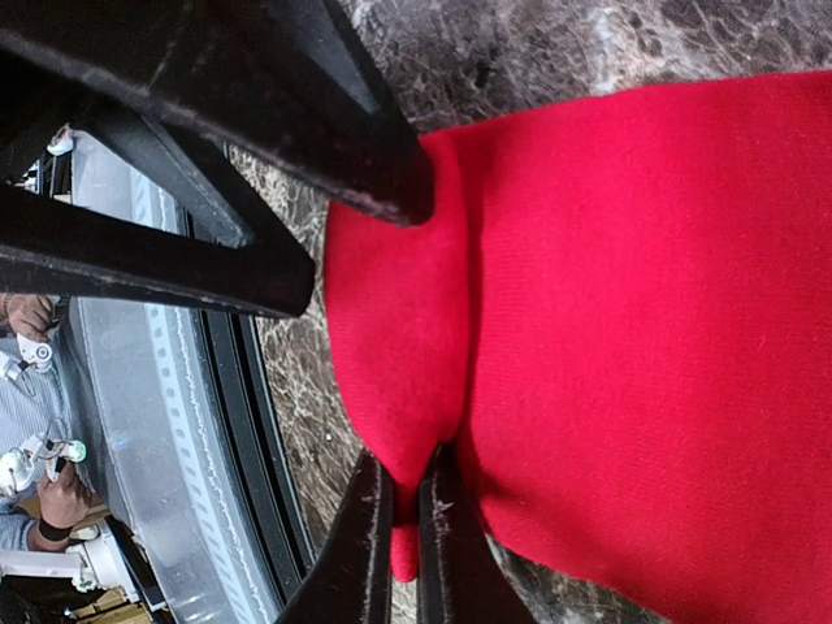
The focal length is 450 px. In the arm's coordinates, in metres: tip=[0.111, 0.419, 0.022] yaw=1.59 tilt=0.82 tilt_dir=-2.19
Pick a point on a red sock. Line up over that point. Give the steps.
Red sock: at (605, 317)
Going straight down, the gripper lands at: (433, 458)
Offset right in the image: about 0.032 m
Offset up in the image: about 0.031 m
Image right, in the arm's axes = (cos(yaw), sin(yaw)) = (cos(1.59), sin(1.59)) = (-0.019, 1.000)
Image up, in the arm's axes = (-sin(yaw), cos(yaw)) = (-1.000, -0.019)
Move = offset right * image right + offset up * image up = 0.032 * (-0.019, 1.000) + 0.031 * (-1.000, -0.019) = (-0.032, 0.031) m
Target = tip + move = (0.111, 0.419) + (-0.032, 0.031) = (0.079, 0.450) m
Length of the move = sqrt((-0.032)^2 + 0.031^2) = 0.045 m
Lined up before moving (within 0.02 m)? 0.045 >= 0.02, so no
